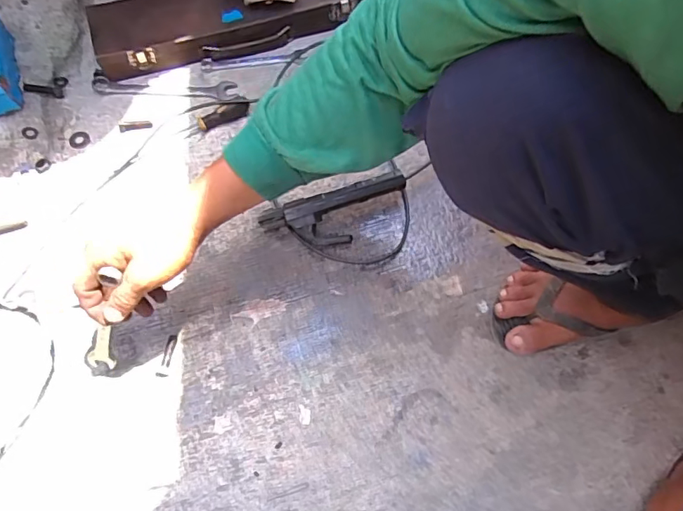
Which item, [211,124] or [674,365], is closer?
[674,365]

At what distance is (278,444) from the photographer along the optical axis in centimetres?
53.3

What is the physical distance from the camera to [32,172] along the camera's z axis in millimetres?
662

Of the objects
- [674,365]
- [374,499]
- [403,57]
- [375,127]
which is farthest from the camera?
[674,365]

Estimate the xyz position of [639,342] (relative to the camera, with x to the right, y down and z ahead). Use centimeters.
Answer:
(35.4, 10.3, 58.1)

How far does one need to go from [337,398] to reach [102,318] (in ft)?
0.853

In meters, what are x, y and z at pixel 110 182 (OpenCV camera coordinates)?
(-0.312, -0.098, 0.660)

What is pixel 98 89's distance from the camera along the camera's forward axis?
2.374 ft

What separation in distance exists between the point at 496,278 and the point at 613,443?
0.722ft

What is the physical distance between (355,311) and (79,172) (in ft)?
1.387

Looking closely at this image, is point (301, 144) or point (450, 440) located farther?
point (450, 440)

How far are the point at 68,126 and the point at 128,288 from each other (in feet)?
1.333

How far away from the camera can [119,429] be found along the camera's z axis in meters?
0.541

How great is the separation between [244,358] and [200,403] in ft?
0.226

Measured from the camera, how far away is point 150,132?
0.684 m

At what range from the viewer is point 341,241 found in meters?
0.621

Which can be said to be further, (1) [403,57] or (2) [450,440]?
(2) [450,440]

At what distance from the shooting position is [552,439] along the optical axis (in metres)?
0.538

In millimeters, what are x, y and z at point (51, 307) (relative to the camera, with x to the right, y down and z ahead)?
(-352, 63, 594)

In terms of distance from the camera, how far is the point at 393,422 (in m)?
0.543

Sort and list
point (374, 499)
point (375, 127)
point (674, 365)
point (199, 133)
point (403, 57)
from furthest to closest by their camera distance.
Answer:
point (199, 133) > point (674, 365) > point (374, 499) > point (375, 127) > point (403, 57)

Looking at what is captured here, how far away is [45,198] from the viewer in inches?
25.50

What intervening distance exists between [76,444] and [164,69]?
0.527m
